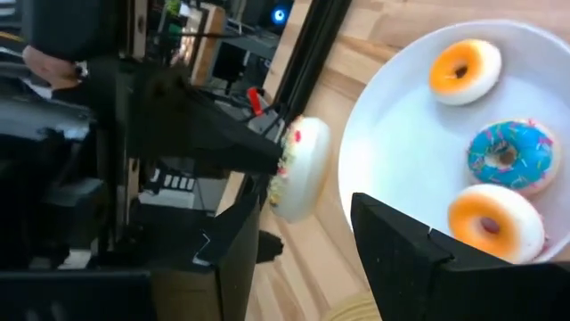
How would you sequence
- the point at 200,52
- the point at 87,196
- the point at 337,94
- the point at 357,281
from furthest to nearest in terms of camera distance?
the point at 200,52 → the point at 337,94 → the point at 357,281 → the point at 87,196

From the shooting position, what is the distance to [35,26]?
0.286ft

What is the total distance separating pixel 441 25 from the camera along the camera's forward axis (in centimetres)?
25.5

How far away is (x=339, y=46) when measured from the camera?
38.3 centimetres

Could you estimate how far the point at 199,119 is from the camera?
0.117 metres

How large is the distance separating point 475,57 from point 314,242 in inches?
9.83

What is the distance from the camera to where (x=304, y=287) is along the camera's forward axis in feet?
1.163

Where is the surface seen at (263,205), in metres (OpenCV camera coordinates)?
(-0.033, 0.078, 0.486)

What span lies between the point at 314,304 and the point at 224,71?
272.7 centimetres

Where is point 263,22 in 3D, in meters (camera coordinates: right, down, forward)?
(-0.126, -0.860, 1.828)

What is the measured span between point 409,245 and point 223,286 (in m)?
0.043

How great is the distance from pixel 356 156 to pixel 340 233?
8.6 centimetres

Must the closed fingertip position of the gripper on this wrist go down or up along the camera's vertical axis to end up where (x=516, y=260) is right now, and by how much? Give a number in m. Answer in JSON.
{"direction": "down", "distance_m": 0.038}

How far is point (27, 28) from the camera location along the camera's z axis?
88 mm

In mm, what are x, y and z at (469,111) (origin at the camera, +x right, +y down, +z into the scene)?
(140, -36, 216)

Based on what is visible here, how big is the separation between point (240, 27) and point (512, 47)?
5.430ft

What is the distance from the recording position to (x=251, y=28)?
188.5 centimetres

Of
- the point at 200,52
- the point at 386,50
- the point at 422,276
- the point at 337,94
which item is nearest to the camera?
the point at 422,276

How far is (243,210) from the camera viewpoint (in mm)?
88

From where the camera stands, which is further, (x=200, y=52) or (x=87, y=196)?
(x=200, y=52)

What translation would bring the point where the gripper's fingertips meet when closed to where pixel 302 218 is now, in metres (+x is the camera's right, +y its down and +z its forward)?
(-0.002, 0.007, 0.017)

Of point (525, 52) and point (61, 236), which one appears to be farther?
point (525, 52)

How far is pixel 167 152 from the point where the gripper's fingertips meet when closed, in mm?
62

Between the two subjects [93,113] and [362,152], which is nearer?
[93,113]

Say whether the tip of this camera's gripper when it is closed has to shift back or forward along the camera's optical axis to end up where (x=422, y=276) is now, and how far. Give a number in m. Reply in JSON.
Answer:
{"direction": "back", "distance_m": 0.046}

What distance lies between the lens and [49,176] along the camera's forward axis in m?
0.106
